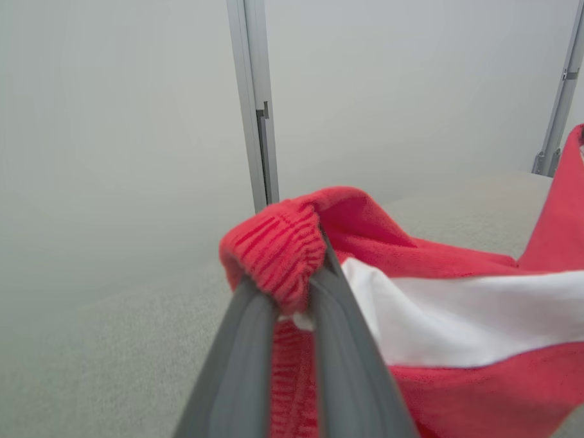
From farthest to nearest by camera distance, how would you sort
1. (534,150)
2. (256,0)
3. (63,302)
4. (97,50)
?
(534,150), (63,302), (256,0), (97,50)

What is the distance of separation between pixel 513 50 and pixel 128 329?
3.535ft

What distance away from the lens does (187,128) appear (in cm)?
56.5

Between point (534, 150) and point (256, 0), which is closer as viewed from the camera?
point (256, 0)

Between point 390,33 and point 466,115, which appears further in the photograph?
point 466,115

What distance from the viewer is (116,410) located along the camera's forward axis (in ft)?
0.731

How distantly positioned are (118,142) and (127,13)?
0.200 m

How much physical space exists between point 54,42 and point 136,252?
374 mm

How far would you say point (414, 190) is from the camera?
87.8cm

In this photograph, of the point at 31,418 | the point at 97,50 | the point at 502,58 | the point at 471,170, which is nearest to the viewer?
the point at 31,418

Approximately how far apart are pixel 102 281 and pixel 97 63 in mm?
397

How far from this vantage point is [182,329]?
28.6 centimetres

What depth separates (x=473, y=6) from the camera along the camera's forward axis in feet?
2.304

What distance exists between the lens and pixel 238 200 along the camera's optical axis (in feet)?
2.190

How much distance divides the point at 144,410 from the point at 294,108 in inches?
22.11

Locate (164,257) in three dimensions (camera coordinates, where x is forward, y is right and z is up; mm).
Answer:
(651, -260, -80)

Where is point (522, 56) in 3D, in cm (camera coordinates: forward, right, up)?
(83.5, 65.1, 46.1)

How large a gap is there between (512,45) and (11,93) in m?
1.110

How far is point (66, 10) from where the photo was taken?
43.0cm

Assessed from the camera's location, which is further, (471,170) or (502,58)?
(471,170)

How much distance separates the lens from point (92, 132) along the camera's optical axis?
19.97 inches

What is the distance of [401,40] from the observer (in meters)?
0.669

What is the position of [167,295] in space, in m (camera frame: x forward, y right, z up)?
(0.336, -0.131, -0.081)
